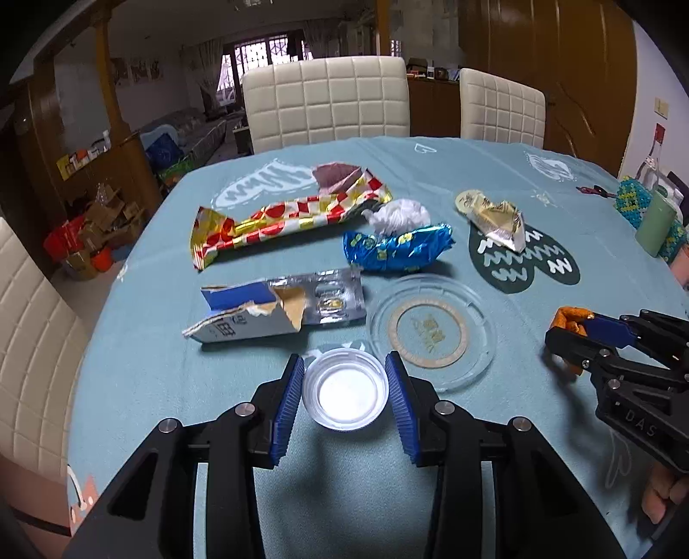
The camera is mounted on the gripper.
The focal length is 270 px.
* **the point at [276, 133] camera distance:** 523 millimeters
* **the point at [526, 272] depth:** 204 millimeters
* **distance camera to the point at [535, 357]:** 148 millimeters
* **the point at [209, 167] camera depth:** 447 millimeters
